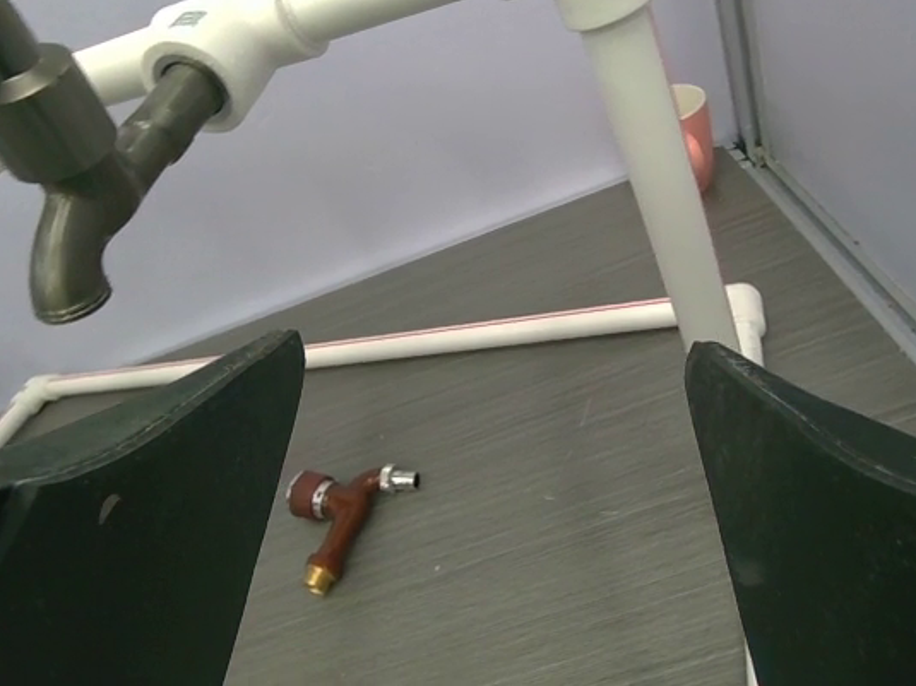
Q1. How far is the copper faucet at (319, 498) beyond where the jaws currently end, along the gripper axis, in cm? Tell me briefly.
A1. 12.5 centimetres from the fingertips.

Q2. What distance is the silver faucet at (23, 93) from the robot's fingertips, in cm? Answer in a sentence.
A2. The gap is 13.0 centimetres.

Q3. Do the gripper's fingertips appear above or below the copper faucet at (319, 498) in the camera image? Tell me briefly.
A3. The gripper's fingertips appear above the copper faucet at (319, 498) in the camera image.

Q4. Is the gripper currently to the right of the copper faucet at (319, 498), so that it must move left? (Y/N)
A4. Y

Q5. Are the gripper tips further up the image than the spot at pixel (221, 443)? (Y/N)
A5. Y.

